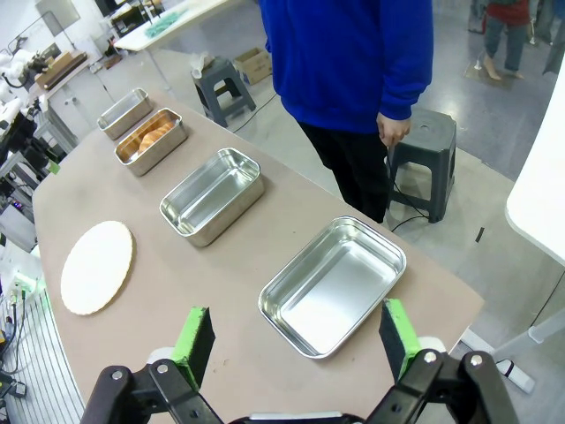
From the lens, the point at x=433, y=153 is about 113 cm away.
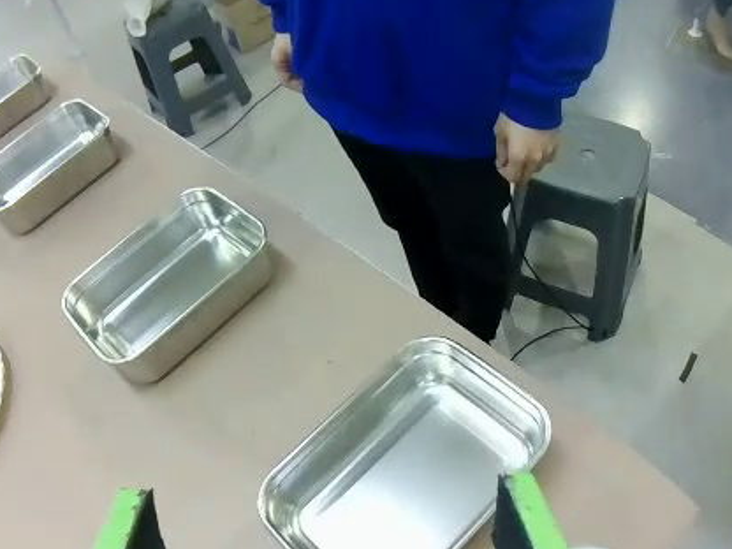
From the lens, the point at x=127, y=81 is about 247 cm away.
